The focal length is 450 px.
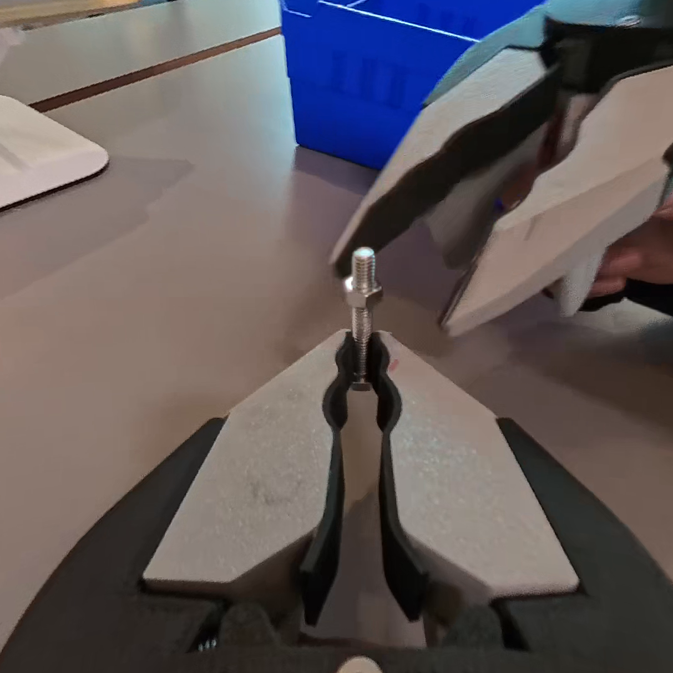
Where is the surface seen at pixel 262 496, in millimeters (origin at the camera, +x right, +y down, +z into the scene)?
(-13, 28, 76)

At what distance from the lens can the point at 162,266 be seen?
278 mm

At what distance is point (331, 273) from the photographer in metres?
0.285

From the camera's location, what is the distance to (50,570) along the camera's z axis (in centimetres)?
15.7

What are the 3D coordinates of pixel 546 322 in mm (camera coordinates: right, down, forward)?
(128, -7, 266)

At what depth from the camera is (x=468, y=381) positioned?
0.229m

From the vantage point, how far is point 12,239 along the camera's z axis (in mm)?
286

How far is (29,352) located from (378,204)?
0.628 ft

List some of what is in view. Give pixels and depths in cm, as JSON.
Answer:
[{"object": "grey table", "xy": [62, 362], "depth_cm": 22.3}, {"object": "nut", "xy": [363, 297], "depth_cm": 11.9}, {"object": "blue bin", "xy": [384, 74], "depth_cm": 32.6}]

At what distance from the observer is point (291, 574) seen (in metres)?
0.066

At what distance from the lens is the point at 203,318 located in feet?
0.821

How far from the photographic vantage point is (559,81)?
5.88 inches

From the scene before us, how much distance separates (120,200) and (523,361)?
28.4 centimetres
